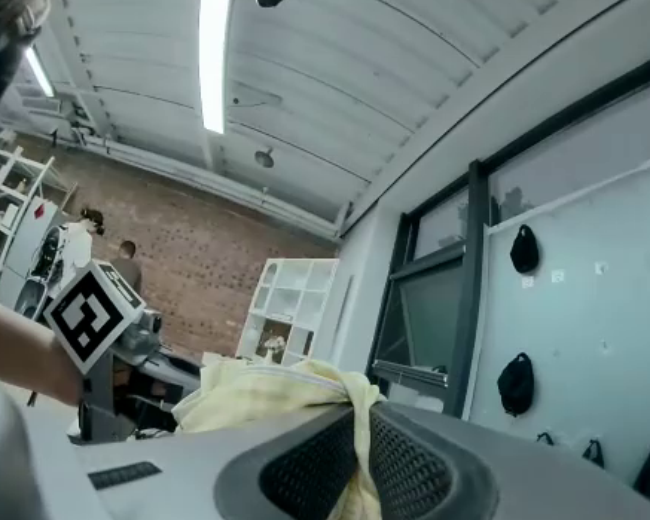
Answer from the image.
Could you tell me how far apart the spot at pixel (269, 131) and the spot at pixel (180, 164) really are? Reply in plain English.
The actual distance between the spot at pixel (269, 131) and the spot at pixel (180, 164) is close to 1.24 m.
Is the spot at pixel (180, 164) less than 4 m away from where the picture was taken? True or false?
True.
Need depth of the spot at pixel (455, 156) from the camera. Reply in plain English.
The photo places the spot at pixel (455, 156) at a depth of 1.42 m.
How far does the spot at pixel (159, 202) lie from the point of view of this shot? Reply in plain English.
In camera coordinates, the spot at pixel (159, 202) has a depth of 2.72 m.
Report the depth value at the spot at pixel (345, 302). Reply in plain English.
The z-distance from the camera to the spot at pixel (345, 302) is 2.05 m.
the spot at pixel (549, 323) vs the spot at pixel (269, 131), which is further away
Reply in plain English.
Checking the spot at pixel (549, 323) against the spot at pixel (269, 131), the farther from the camera turns out to be the spot at pixel (269, 131).
